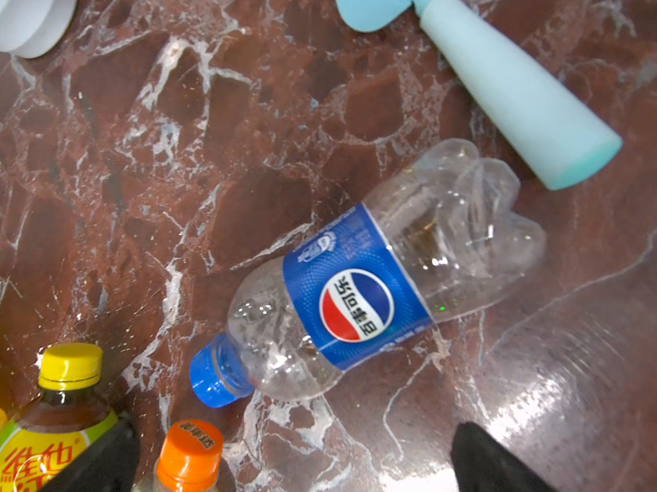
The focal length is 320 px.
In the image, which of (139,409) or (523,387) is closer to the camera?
(523,387)

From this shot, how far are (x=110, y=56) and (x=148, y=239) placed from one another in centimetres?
13.7

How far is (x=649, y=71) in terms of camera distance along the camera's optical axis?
0.159 m

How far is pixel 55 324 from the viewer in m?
0.220

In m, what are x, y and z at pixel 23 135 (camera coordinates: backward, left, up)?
(-0.242, 0.256, 0.088)

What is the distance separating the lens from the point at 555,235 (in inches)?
6.32

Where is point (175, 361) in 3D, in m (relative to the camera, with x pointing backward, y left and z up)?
(-0.197, 0.101, -0.071)

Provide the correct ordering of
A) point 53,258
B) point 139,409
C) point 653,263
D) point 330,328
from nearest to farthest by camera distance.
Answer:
1. point 330,328
2. point 653,263
3. point 139,409
4. point 53,258

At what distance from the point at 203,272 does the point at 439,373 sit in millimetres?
146

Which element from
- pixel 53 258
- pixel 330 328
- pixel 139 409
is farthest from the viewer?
pixel 53 258

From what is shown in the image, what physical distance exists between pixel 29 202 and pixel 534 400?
0.362 m

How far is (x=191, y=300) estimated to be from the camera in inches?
7.77

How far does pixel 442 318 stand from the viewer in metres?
0.125

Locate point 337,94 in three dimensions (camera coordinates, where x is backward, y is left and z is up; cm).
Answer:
(-18.7, -0.4, 8.1)

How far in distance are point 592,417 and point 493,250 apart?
3.82 inches

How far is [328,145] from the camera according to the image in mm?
186

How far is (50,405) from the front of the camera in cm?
16.0

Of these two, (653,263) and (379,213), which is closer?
(379,213)

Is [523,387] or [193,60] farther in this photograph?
[193,60]

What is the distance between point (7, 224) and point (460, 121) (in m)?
0.345

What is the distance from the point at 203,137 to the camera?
0.204 meters

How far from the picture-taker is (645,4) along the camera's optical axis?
6.35 inches

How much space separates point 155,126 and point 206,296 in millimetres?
119
